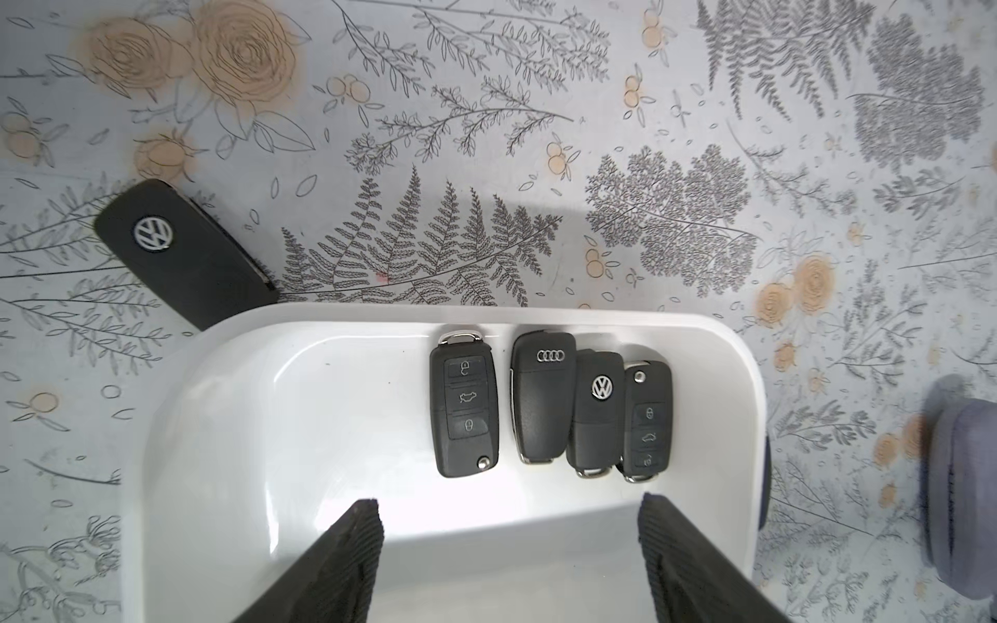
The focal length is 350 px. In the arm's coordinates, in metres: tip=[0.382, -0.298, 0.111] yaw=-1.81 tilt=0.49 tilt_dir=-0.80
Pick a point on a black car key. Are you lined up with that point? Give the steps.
Black car key: at (462, 368)
Going straight down, the gripper lands at: (459, 413)
Offset right in the picture ≈ 0.001 m
Offset up in the picture ≈ 0.021 m
Picture right, in the arm's axes = (cos(yaw), sin(yaw)) = (cos(-1.81), sin(-1.81)) = (-0.237, -0.972)
Picture up, in the arm's axes = (-sin(yaw), cos(yaw)) = (0.972, -0.237)
Move = offset right × picture right + offset up × picture up = 0.001 × (-0.237, -0.972) + 0.021 × (0.972, -0.237) = (0.020, -0.006) m
Target = tip + move = (0.382, -0.298) + (0.020, -0.006) = (0.402, -0.304) m
Distance to move = √(0.020² + (-0.006)²) = 0.021 m
Lined up (within 0.02 m)? 0.021 ≥ 0.02, so no
